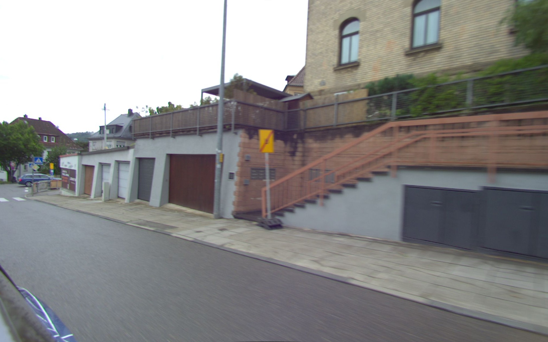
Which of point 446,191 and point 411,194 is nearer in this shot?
point 446,191

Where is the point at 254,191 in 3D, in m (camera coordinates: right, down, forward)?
(-0.53, 0.74, 9.88)

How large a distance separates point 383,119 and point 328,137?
1.88 metres

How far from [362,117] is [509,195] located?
5.33 m

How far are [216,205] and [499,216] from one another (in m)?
8.45

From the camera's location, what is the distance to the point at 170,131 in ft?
41.7

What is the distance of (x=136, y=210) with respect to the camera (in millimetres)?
12455

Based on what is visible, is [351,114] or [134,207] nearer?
[351,114]

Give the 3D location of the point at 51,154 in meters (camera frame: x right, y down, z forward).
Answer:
(-42.32, -3.05, 55.26)

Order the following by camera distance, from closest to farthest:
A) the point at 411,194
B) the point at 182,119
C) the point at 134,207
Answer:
the point at 411,194
the point at 182,119
the point at 134,207

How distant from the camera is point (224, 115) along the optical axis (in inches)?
384

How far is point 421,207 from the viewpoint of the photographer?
18.5 feet

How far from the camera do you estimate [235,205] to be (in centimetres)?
947

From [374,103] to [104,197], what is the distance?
18158mm

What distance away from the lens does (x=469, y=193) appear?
5038 millimetres

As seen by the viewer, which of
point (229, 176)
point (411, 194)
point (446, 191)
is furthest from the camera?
point (229, 176)

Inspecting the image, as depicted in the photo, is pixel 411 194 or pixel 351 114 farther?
pixel 351 114

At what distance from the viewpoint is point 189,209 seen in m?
11.9

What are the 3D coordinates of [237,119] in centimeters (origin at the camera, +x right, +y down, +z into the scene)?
(-111, -168, 968)

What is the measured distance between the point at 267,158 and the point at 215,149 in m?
1.91

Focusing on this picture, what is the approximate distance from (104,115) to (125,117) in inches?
1224

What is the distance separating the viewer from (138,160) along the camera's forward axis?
15.5m

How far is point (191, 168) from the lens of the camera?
12.0m
